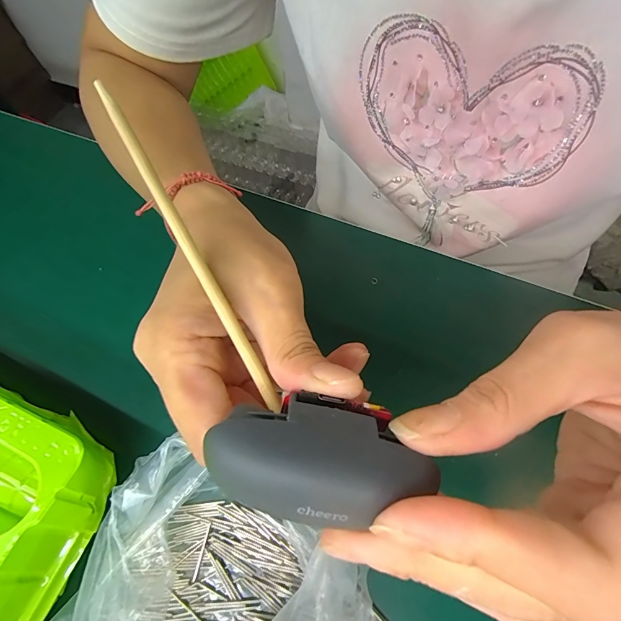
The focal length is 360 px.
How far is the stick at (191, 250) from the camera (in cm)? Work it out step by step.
Edge pixels: (96, 80), (279, 412)
Real size ≈ 13.8 cm
Size in the image = sqrt((279 - 96)^2 + (412 - 80)^2) = 379 px
Depth = focal length * real size / size in the image = 360 * 13.8 / 379 = 13.1 cm
